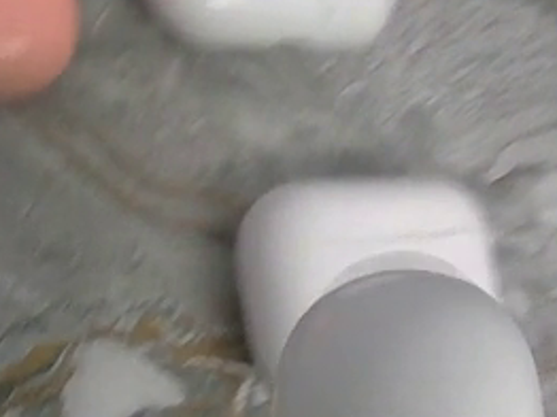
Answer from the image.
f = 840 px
- Of the spot at (260, 54) and the spot at (281, 296), is the latter farther from the camera?
- No
- How far is the spot at (124, 377) from where the picture was taken? Measure in meters.
- ~0.158 meters
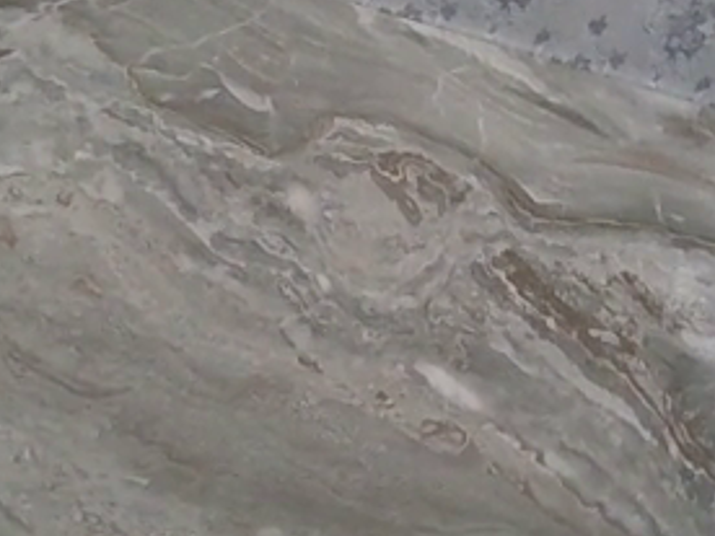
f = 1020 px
- Of the spot at (633, 521) and the spot at (496, 122), is the latter farther from the camera?
- Yes
- How far is the spot at (457, 19) from where the picture was taken? Measure in meters.
- ~0.633 meters
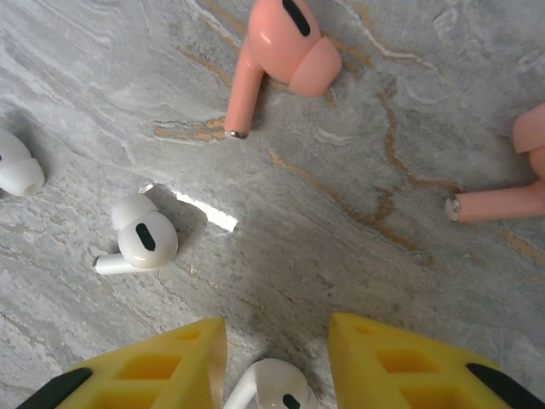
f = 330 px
- Of the spot at (424, 201) and the spot at (66, 360), is the latter farther from the camera?
- Yes
- How far is the spot at (118, 333) from where the picture was taken? Measure in meters.
- ~0.118 meters
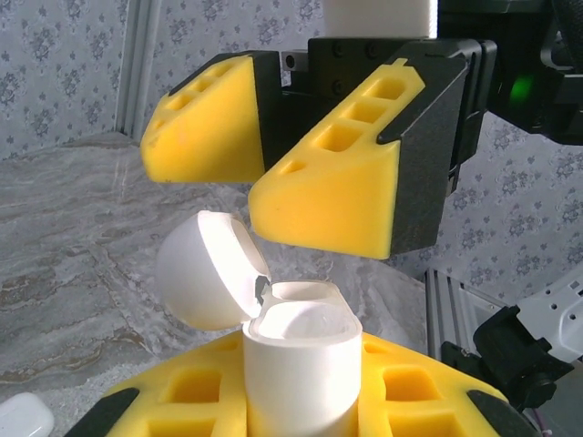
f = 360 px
- Of the spot at (439, 351) and the spot at (465, 197), is the latter farther from the camera?
- Yes
- How far is the spot at (434, 194) from where the picture was taken? Measure in meters.
- ~0.107 meters
